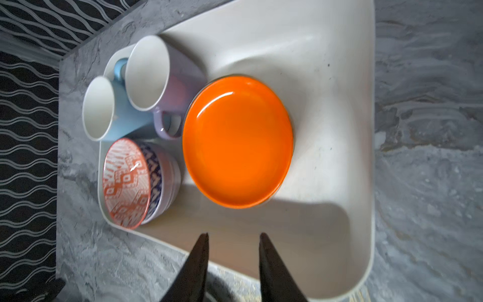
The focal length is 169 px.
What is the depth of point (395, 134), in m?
0.170
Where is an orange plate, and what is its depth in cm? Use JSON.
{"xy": [238, 140], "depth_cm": 21.8}
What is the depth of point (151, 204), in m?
0.214
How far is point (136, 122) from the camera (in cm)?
24.1
